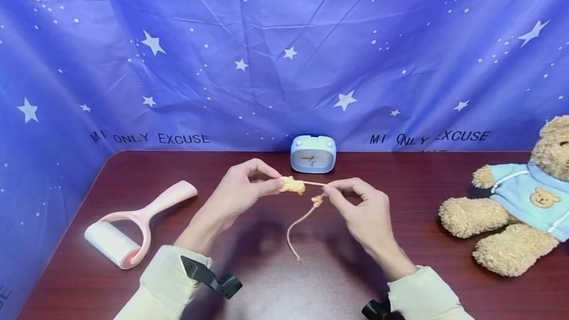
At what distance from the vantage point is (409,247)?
527 millimetres

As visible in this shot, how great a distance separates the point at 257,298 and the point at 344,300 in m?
0.138

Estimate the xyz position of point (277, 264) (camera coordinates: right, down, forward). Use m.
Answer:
(-0.012, 0.197, 0.511)

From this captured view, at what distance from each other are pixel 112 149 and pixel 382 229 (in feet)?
2.068

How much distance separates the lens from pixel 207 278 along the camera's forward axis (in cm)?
34.3

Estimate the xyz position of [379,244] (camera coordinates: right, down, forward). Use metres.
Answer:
(0.124, 0.122, 0.395)

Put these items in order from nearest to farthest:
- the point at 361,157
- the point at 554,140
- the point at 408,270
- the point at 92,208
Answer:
1. the point at 408,270
2. the point at 554,140
3. the point at 92,208
4. the point at 361,157

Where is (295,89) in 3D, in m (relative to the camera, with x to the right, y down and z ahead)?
(0.019, -0.132, 0.551)

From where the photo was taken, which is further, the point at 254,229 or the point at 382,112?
the point at 382,112

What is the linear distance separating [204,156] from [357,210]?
46.0cm

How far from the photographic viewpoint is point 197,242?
0.367 m

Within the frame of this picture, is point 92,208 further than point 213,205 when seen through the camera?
Yes

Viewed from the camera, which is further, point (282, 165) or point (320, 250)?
point (282, 165)

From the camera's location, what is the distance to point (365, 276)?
499 millimetres

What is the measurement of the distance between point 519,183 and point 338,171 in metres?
0.324

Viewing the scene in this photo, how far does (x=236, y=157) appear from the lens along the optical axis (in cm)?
76.6

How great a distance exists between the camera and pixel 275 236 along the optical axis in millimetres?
546

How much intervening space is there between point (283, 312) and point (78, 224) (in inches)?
16.50

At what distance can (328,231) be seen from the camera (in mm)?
561

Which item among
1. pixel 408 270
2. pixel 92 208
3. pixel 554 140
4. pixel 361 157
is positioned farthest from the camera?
pixel 361 157

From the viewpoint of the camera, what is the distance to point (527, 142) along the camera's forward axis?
66.3 centimetres

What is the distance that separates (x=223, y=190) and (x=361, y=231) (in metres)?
0.193

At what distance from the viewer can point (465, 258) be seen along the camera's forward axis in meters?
0.504
